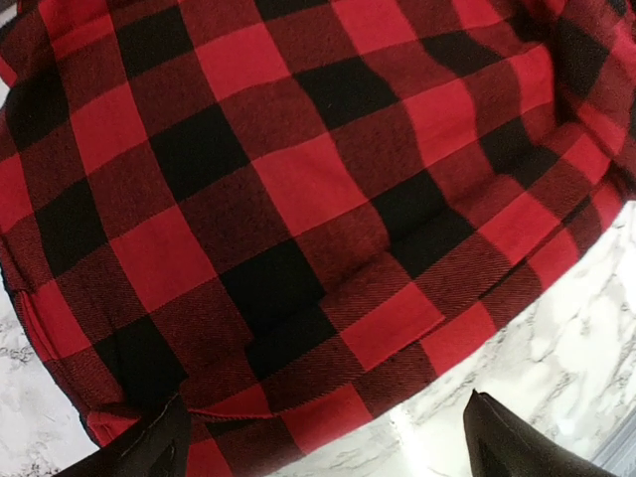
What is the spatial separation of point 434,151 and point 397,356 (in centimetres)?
10.7

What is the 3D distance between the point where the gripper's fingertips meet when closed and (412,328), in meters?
0.06

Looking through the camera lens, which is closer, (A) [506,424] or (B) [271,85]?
(A) [506,424]

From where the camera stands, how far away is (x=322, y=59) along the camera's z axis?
15.9cm

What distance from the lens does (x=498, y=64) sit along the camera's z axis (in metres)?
0.16

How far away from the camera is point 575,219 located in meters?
0.17

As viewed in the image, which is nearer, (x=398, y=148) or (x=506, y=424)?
(x=506, y=424)

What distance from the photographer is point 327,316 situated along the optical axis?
0.479ft

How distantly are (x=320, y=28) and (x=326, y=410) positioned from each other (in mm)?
200

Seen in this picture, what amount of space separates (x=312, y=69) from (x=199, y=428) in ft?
0.64

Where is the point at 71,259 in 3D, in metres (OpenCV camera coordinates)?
(-0.127, 0.007, 0.135)

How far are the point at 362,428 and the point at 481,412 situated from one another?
0.10 metres

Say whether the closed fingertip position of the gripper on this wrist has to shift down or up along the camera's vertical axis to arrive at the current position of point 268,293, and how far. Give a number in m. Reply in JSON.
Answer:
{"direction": "up", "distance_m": 0.031}

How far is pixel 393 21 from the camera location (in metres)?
0.17

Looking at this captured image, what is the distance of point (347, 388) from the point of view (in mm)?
152

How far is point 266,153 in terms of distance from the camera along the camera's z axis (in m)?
0.15

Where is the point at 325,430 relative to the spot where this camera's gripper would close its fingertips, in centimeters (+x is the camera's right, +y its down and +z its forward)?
(0.0, 3.7, 5.4)

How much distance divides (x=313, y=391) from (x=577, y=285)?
0.20 metres

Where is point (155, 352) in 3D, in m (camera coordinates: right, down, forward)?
(-0.083, 0.053, 0.146)

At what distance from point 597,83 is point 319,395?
0.24m

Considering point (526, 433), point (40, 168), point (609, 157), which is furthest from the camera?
point (609, 157)

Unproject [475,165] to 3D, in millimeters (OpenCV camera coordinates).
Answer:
(85, -45, 172)

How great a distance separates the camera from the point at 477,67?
16.0 centimetres

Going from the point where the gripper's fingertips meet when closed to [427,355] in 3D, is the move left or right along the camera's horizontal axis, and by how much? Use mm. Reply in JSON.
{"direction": "right", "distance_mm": 50}

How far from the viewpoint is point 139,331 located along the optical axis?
0.14 m

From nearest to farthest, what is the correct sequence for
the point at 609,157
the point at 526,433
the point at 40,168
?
the point at 526,433, the point at 40,168, the point at 609,157
